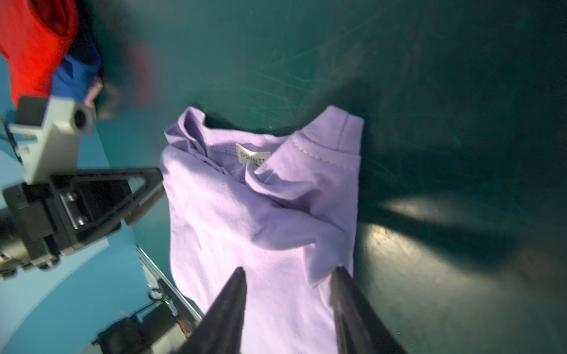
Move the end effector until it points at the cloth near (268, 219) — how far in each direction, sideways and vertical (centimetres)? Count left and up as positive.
(0.8, 0.7)
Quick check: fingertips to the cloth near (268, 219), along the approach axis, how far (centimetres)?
3.0
